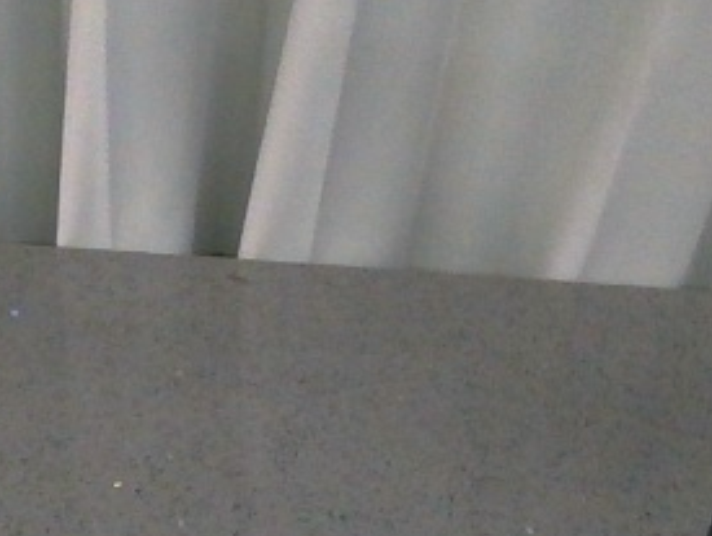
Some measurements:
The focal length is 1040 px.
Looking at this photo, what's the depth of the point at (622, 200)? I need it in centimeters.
About 67.1 cm
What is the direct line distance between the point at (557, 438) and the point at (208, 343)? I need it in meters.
About 0.197 m
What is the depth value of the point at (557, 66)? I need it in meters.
About 0.638 m
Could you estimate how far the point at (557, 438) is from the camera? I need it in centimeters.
About 55.9 cm
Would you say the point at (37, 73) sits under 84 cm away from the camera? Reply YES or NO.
YES
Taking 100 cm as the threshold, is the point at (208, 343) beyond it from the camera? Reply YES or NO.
NO
